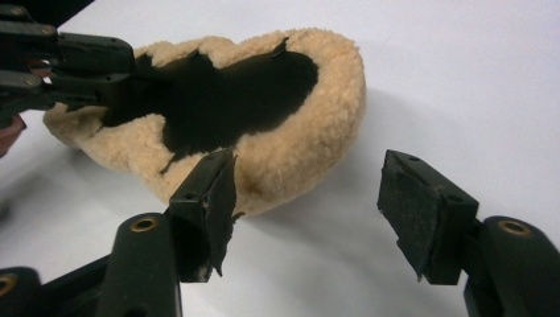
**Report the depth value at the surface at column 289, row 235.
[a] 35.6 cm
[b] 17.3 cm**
[b]

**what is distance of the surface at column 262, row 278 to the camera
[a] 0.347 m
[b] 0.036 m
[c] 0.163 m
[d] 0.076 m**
[c]

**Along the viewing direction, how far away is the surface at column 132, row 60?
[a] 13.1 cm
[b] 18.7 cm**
[b]

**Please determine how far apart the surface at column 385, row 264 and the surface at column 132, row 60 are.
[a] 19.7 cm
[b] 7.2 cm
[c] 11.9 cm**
[a]

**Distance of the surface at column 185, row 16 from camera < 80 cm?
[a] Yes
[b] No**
[a]

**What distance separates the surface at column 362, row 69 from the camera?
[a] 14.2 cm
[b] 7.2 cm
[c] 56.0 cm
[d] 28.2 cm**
[a]

